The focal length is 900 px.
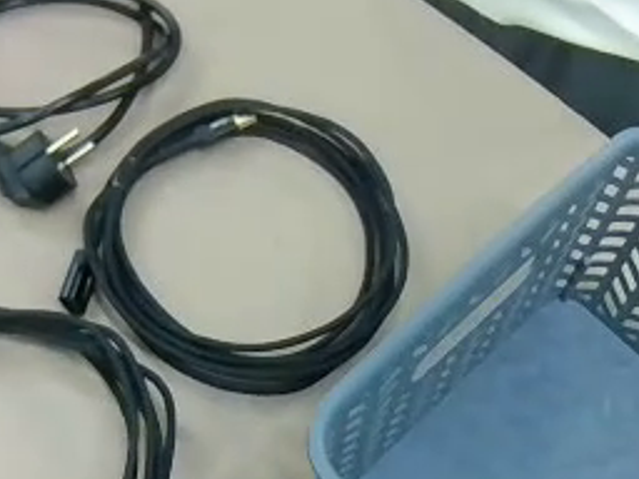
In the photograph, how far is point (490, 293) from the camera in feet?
1.19

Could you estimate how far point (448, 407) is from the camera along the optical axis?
0.43m

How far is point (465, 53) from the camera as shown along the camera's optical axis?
574 mm

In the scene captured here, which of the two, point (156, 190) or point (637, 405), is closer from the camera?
point (637, 405)

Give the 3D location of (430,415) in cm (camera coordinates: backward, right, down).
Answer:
(-43.2, 5.4, 8.5)

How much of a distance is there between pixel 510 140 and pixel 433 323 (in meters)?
0.24

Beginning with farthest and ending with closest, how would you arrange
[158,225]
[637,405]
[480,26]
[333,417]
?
[480,26]
[158,225]
[637,405]
[333,417]

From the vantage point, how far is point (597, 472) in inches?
16.64

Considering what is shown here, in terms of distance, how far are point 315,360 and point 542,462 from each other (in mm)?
122

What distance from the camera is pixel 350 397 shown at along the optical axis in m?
0.30

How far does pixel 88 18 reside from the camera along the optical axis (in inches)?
21.94

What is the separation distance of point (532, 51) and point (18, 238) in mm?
363

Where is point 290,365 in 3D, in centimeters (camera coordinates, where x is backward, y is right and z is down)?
(-42.7, -1.4, 6.0)

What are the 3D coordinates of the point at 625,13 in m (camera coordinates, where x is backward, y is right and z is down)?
(-0.545, 0.193, -0.148)

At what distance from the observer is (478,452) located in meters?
0.42

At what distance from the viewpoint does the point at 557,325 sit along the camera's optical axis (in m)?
0.47

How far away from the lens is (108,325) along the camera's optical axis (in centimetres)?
44.1

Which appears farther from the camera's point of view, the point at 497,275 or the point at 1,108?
the point at 1,108

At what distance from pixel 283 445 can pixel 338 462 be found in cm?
8.0

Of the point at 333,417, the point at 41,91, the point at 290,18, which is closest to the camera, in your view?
the point at 333,417

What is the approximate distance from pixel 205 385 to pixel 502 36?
0.34m

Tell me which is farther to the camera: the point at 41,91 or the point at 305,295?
the point at 41,91

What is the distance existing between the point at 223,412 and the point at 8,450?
10.4cm
